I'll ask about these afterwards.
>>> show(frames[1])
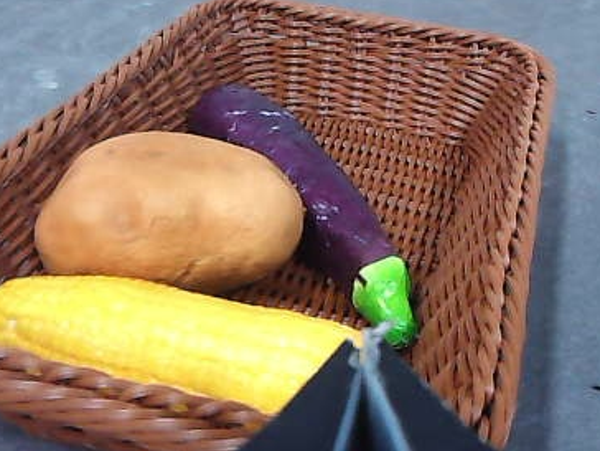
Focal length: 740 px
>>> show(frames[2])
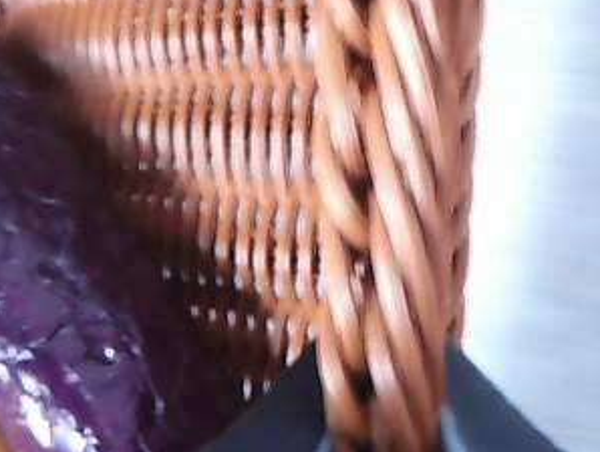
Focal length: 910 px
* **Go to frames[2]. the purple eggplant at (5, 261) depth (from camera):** 171 mm.
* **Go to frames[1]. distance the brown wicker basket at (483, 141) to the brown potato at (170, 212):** 176 mm.
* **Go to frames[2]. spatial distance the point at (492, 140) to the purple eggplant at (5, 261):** 305 mm.
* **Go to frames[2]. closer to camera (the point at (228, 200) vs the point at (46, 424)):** The point at (46, 424).
